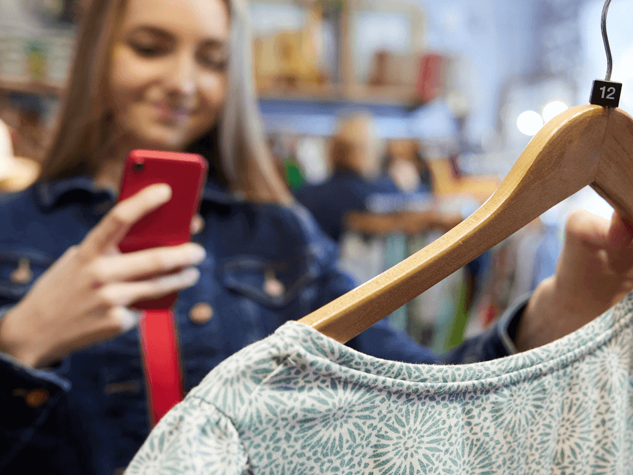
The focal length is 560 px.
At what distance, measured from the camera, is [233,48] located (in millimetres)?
833

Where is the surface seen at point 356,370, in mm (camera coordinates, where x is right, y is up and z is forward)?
(23, -78, 331)

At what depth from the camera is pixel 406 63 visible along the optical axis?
308 cm

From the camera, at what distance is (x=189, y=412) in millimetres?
295

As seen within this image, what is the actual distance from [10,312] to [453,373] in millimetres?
467

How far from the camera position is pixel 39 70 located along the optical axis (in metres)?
2.25

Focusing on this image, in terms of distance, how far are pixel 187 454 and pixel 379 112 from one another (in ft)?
10.3

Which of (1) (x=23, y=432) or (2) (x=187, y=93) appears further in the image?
(2) (x=187, y=93)

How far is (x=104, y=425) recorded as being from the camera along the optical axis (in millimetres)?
723

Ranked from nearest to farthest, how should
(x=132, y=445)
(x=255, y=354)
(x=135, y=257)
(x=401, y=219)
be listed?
(x=255, y=354) → (x=135, y=257) → (x=132, y=445) → (x=401, y=219)

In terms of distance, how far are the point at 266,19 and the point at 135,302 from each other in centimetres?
275

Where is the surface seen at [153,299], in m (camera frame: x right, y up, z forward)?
(-0.18, -0.07, 0.61)

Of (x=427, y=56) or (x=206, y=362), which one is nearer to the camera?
(x=206, y=362)

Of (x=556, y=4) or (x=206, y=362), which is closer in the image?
(x=206, y=362)

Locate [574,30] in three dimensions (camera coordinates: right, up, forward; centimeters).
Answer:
(161, 130, 357)

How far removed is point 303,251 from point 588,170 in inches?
19.8

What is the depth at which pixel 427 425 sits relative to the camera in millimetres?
360

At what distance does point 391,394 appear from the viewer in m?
0.35

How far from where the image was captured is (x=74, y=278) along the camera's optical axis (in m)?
0.54

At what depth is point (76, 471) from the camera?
2.33ft

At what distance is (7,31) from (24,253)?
6.67 ft

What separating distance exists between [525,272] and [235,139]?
1.09 metres

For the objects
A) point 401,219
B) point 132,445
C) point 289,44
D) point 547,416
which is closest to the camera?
point 547,416
